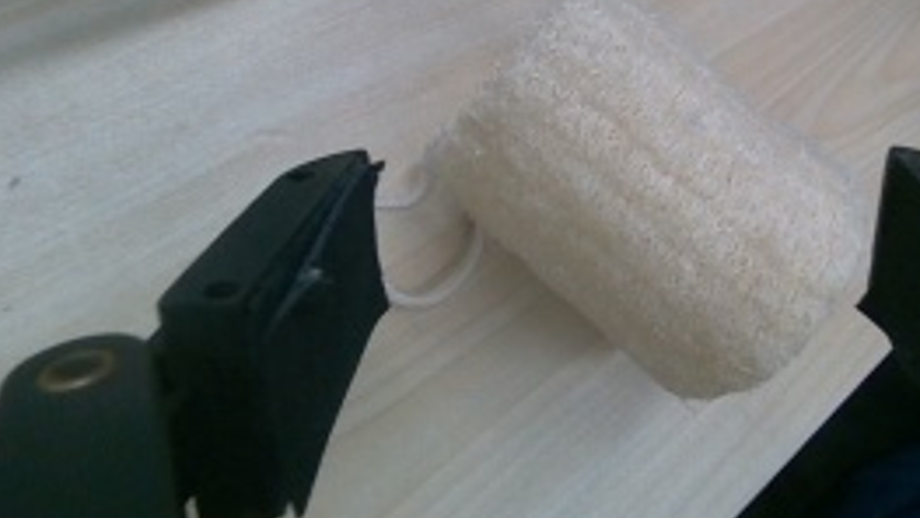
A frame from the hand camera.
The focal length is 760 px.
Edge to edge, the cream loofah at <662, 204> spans 53 mm.
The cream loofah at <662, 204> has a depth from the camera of 144 mm.
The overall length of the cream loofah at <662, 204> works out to 78 mm.
